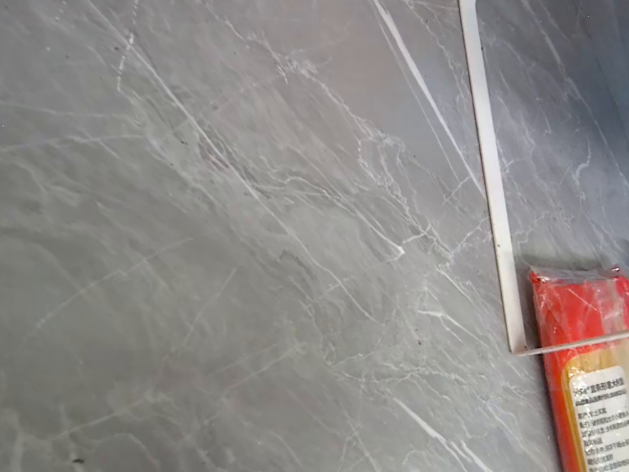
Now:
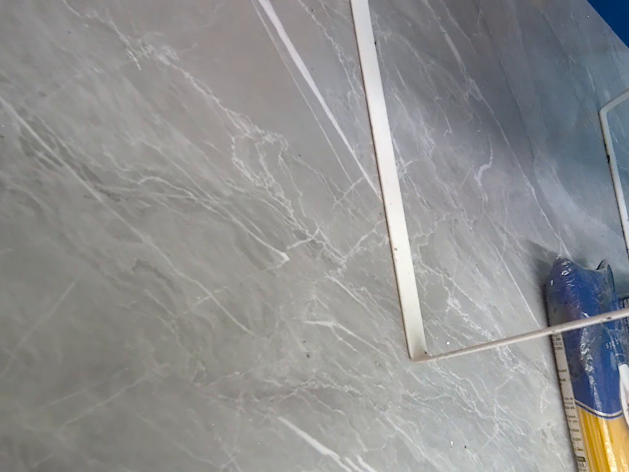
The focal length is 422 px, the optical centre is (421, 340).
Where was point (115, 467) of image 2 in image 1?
[264, 431]
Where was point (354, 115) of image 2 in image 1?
[462, 117]
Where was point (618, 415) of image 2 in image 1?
out of view
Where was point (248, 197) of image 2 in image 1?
[371, 195]
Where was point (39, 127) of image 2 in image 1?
[213, 135]
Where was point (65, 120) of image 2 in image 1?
[231, 128]
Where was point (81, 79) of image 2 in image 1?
[243, 93]
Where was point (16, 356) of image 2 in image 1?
[194, 329]
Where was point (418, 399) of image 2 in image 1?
[517, 392]
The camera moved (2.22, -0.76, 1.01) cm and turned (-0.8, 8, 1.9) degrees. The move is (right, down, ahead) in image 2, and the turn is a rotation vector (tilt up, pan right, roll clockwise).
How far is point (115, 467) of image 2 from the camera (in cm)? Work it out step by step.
Match in image 1: (264, 431)
Lens distortion: small, but non-square pixels can throw off triangulation
Depth ≈ 14.2 cm
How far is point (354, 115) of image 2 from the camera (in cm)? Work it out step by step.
Match in image 1: (462, 117)
Lens distortion: small, but non-square pixels can throw off triangulation
Depth ≈ 22.9 cm
